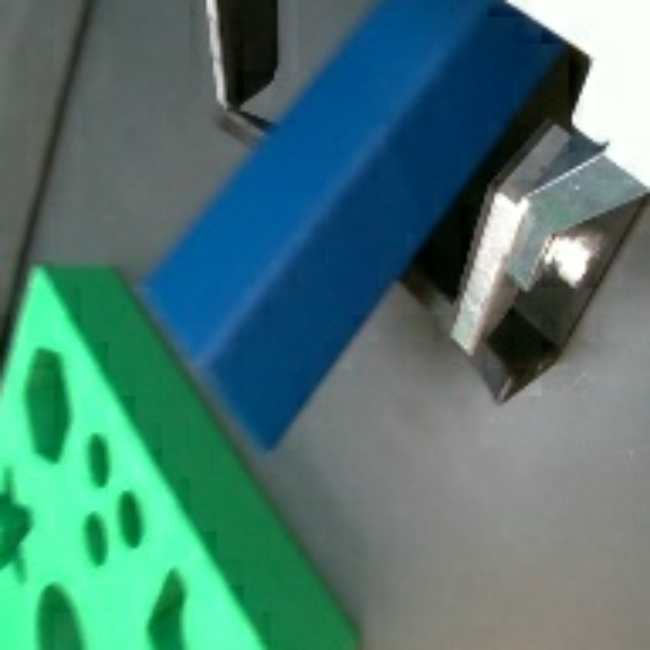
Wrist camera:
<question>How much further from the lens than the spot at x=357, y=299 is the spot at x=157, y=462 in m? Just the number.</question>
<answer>0.118</answer>
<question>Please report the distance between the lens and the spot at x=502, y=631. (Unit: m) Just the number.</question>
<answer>0.215</answer>
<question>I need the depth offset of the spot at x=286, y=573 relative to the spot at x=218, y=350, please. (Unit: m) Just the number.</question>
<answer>0.132</answer>
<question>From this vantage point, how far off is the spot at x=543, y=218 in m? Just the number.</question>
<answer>0.107</answer>
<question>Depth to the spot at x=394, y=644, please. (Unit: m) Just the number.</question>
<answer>0.241</answer>
